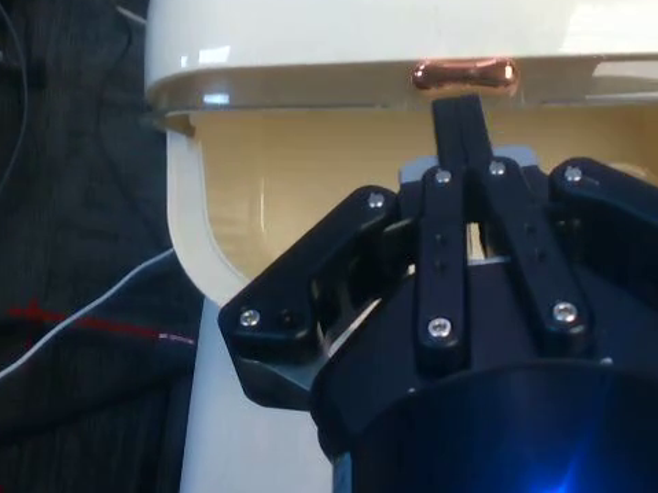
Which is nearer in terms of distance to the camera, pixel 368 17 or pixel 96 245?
pixel 368 17

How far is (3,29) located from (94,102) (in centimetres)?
19.0

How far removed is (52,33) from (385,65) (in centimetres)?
130.6

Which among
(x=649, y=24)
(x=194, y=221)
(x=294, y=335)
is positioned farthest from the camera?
(x=194, y=221)

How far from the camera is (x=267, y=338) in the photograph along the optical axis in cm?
16.1

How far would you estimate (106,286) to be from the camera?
4.884 feet

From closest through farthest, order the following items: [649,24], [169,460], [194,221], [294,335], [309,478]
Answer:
1. [294,335]
2. [649,24]
3. [194,221]
4. [309,478]
5. [169,460]

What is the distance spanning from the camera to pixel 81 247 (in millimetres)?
1498

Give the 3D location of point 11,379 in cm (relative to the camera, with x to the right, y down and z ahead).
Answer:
(-56.3, 23.7, 150.9)

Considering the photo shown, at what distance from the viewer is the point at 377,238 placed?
18.6 cm

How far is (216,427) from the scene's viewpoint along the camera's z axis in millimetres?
637

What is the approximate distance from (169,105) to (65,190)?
1.182 m

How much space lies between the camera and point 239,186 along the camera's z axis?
56.1cm

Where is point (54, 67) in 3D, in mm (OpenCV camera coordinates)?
(-487, -317, 1513)

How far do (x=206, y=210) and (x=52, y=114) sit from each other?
3.686 feet

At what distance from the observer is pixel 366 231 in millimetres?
183

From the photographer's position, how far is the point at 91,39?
1.503 metres

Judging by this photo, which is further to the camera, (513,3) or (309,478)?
(309,478)

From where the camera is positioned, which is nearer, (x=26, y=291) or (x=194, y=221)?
(x=194, y=221)

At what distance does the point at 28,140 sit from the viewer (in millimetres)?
1519

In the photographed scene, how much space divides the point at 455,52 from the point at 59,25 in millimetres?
1319

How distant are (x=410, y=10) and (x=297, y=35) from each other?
0.160 ft

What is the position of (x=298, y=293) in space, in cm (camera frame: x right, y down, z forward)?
(-0.6, 0.9, 16.9)
